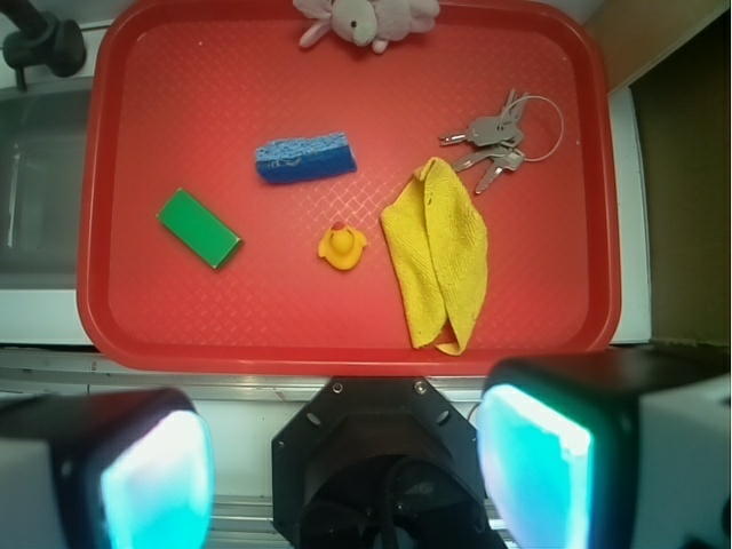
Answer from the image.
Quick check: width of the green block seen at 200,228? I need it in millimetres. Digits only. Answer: 31
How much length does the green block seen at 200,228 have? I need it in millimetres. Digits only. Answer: 62
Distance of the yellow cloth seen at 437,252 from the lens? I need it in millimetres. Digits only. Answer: 268
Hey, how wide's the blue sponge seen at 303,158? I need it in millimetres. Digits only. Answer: 32
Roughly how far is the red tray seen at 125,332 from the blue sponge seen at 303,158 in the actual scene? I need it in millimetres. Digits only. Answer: 192
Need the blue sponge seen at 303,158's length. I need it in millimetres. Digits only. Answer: 69
